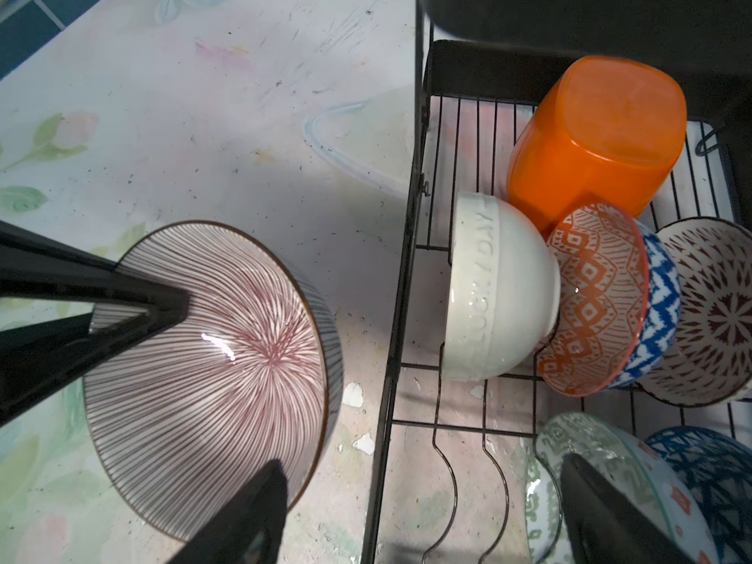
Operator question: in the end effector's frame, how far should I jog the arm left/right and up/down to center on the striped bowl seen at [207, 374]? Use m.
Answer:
Shift 0.102 meters to the left and 0.021 meters down.
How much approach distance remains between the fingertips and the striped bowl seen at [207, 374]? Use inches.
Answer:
Roughly 2.5 inches ahead of the tips.
